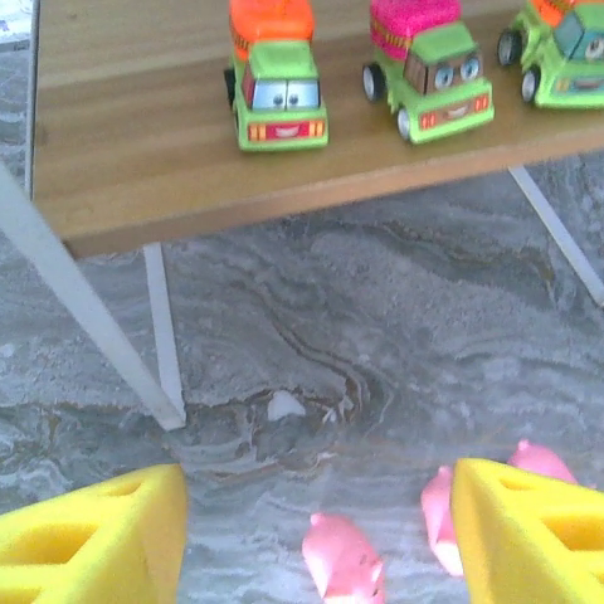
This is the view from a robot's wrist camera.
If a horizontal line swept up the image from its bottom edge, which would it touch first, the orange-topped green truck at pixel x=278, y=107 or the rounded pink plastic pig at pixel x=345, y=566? the rounded pink plastic pig
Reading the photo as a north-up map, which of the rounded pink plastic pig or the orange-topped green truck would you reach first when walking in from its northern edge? the orange-topped green truck
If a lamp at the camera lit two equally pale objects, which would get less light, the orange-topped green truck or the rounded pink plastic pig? the rounded pink plastic pig
